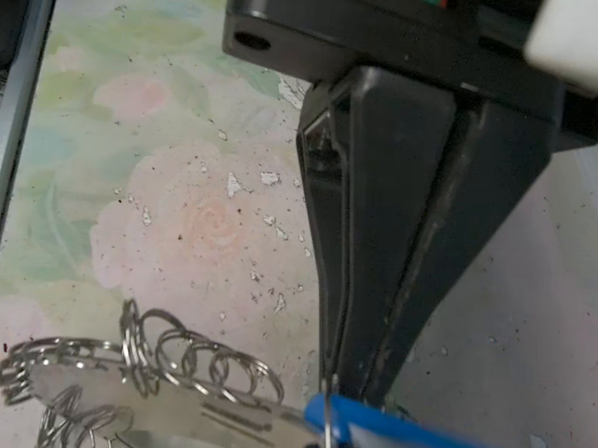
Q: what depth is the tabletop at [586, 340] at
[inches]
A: Close to 12.5 in.
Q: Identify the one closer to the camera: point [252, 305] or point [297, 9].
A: Point [297, 9].
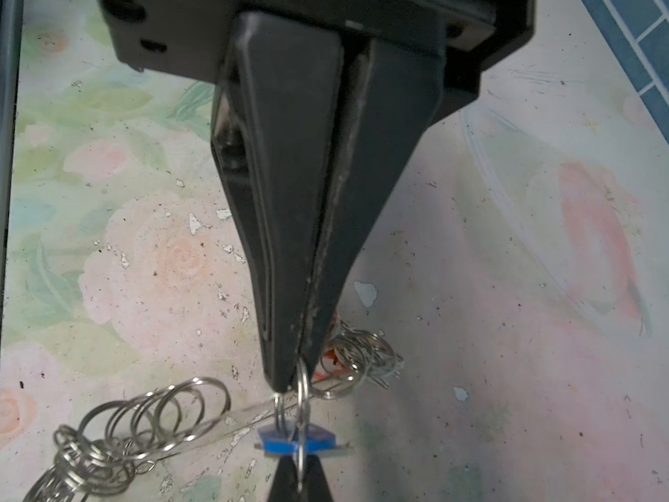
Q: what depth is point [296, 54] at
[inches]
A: Close to 2.7 in.
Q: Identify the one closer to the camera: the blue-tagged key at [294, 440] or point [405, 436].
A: The blue-tagged key at [294, 440].
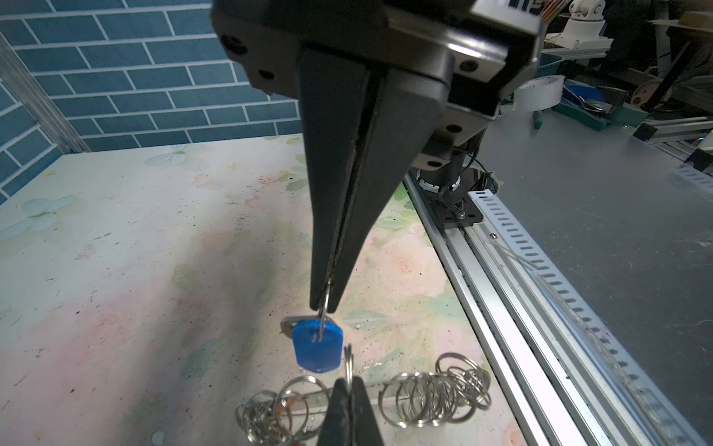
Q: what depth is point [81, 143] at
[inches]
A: Close to 23.3 in.
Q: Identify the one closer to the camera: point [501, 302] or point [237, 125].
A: Point [501, 302].
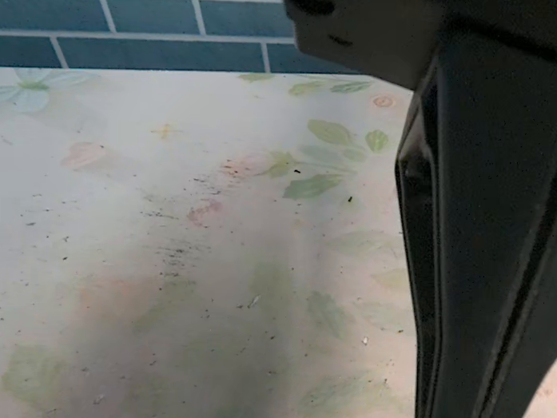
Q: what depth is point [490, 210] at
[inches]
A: Close to 3.1 in.
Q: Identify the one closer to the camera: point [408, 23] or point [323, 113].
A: Point [408, 23].
